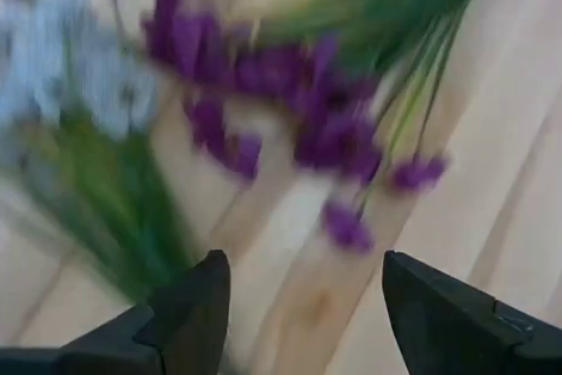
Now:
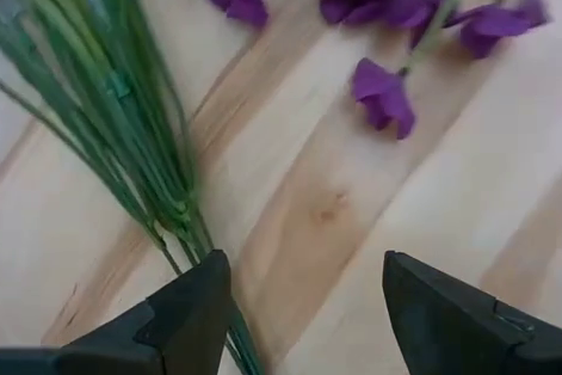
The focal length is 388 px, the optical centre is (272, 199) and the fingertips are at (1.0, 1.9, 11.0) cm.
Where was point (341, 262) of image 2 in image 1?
[327, 354]
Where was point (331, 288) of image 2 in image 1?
out of view
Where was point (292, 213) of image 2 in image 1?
[287, 320]
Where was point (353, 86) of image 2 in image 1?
[326, 215]
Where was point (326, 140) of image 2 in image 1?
[309, 258]
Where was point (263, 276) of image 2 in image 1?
[268, 374]
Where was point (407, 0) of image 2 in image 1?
[359, 154]
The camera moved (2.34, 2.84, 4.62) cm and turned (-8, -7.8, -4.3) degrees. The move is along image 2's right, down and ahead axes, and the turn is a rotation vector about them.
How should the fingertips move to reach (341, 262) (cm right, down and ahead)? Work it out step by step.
Match in image 1: (327, 354)
Lens distortion: small
Corrected for the turn = (327, 354) rotated by (8, 7.8, 4.3) degrees = (369, 303)
Shift in y = 303 − 262 = 41 px
Pixels from centre = 303 − 199 = 104 px
Depth = (focal length × move down − pixels from centre × move ahead) ÷ shift = (388 × 2.84 − 104 × 4.62) ÷ 41 = (1101.92 − 480.48) ÷ 41 = 621.44 ÷ 41 = 15.2 cm
Right of the camera = (x − centre x) × depth ÷ focal length = (341 − 272) × 15.2 ÷ 388 = 2.7 cm
Down from the camera = (y − centre y) × depth ÷ focal length = (262 − 199) × 15.2 ÷ 388 = 2.5 cm
Offset = (right, down, depth) − fingertips = (2.7, 2.5, 15.2) − (1.0, 1.9, 11.0) = (1.7, 0.6, 4.2) cm
Between the fingers? no
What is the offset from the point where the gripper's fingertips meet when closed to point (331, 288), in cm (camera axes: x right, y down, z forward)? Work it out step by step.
Match in image 1: out of view, so can't triangulate
Depth ≈ 15.4 cm
Right of the camera = (x − centre x) × depth ÷ focal length = (331 − 272) × 15.4 ÷ 388 = 2.3 cm
Down from the camera = (y − centre y) × depth ÷ focal length = (288 − 199) × 15.4 ÷ 388 = 3.5 cm
Offset = (right, down, depth) − fingertips = (2.3, 3.5, 15.4) − (1.0, 1.9, 11.0) = (1.3, 1.6, 4.4) cm
Between the fingers? no
